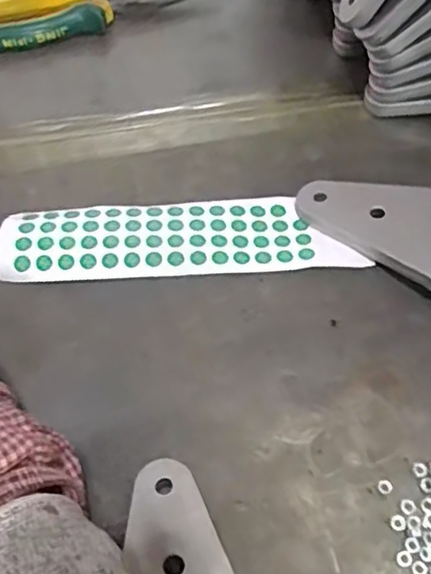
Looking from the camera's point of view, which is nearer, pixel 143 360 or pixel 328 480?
pixel 328 480

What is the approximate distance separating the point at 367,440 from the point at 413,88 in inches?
9.47

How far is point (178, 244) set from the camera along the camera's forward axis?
0.360 metres

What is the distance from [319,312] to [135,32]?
0.295 metres

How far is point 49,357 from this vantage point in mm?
329

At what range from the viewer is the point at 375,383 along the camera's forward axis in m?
0.316

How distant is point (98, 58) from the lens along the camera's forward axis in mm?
479

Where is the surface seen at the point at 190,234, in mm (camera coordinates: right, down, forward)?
(-16, -32, 364)

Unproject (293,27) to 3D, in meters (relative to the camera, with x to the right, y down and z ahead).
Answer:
(0.061, -0.202, 0.471)

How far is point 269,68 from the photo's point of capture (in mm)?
457

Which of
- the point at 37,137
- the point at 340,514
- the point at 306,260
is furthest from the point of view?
the point at 37,137

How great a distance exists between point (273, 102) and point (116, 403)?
0.830 feet

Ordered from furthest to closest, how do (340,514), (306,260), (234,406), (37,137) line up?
(37,137) > (306,260) > (234,406) > (340,514)

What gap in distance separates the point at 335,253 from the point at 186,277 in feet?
0.296

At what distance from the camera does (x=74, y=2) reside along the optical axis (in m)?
0.474

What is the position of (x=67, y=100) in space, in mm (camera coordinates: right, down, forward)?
(-115, -144, 465)

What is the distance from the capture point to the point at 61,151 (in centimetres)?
41.5

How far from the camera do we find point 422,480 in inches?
11.28

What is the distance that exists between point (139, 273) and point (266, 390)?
0.338ft

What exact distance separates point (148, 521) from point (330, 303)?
6.15 inches

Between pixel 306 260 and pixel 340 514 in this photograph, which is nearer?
pixel 340 514

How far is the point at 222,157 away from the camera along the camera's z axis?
405 mm

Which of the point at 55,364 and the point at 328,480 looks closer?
the point at 328,480
